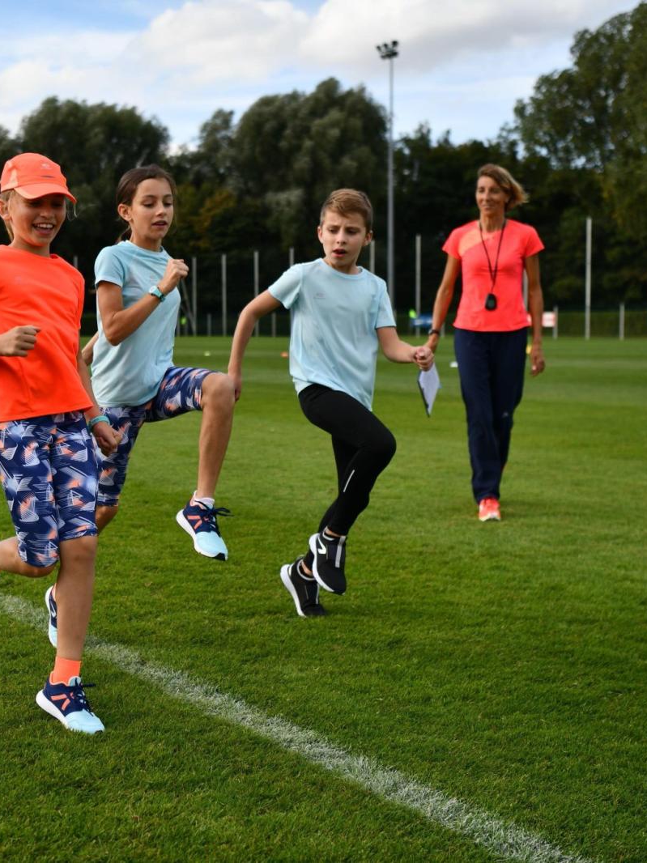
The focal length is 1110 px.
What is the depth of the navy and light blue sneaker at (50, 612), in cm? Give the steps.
Edges: (50, 585), (54, 647)
Real size across the view ≈ 25.0 cm
Apparent size = √((54 − 50)² + (647 − 585)²) = 62 px
Distance = focal length × real size / apparent size = 1110 × 25.0 / 62 = 447.6 cm
